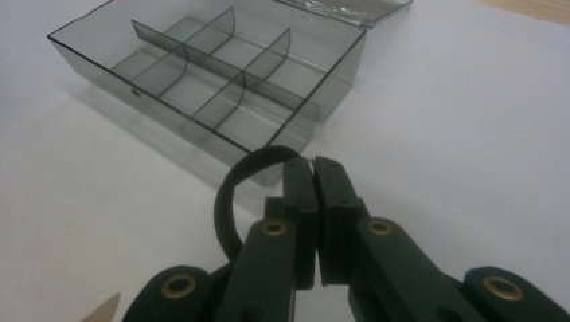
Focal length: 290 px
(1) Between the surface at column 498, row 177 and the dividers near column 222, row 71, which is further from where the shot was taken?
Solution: The dividers near column 222, row 71
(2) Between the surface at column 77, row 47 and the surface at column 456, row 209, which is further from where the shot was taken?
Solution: The surface at column 77, row 47
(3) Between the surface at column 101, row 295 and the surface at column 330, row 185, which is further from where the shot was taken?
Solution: The surface at column 101, row 295
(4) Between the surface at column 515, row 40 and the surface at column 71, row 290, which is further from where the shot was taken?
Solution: The surface at column 515, row 40
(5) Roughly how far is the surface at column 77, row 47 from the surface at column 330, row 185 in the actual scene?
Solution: About 0.232m
